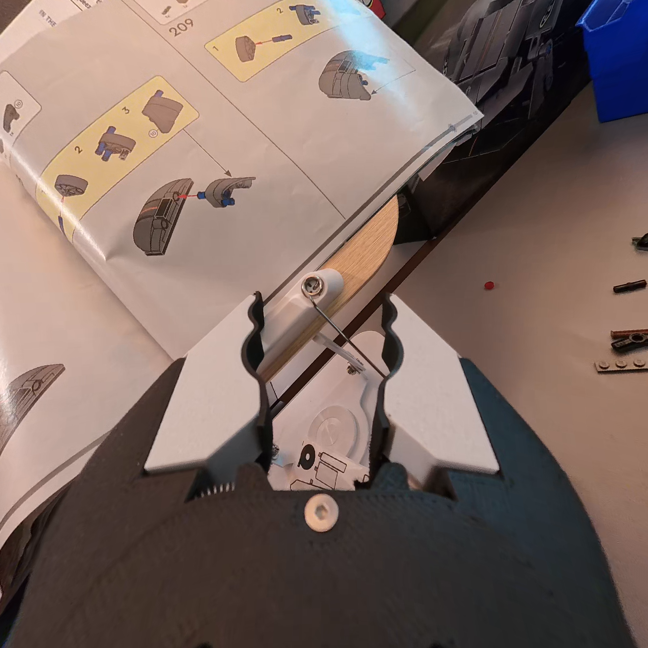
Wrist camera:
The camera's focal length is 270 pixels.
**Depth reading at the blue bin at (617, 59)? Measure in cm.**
24.6 centimetres

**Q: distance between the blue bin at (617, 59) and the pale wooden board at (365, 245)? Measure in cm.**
32.6 centimetres

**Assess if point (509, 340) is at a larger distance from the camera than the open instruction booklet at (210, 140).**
yes

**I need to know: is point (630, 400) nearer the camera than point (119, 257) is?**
no

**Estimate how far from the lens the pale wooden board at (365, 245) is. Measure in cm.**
15.0 centimetres

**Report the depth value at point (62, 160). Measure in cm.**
14.0 centimetres

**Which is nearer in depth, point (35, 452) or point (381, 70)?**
point (35, 452)

